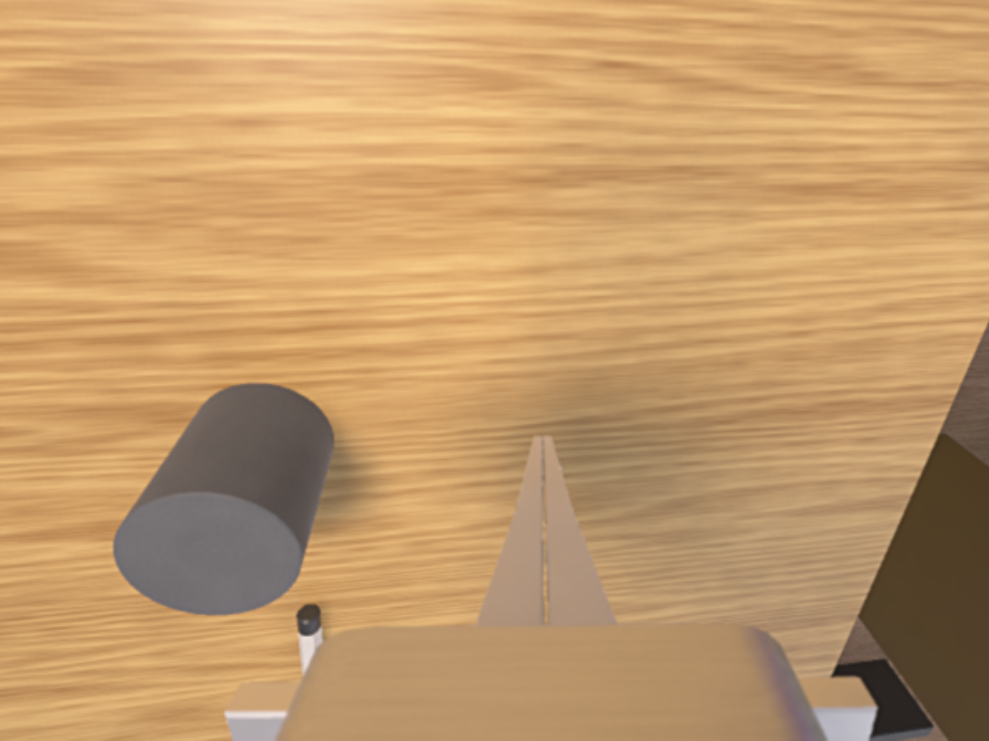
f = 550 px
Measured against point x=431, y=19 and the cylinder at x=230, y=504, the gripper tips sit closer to the cylinder at x=230, y=504.
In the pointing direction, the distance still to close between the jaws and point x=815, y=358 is 7 centimetres.
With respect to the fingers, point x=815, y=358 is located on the right.
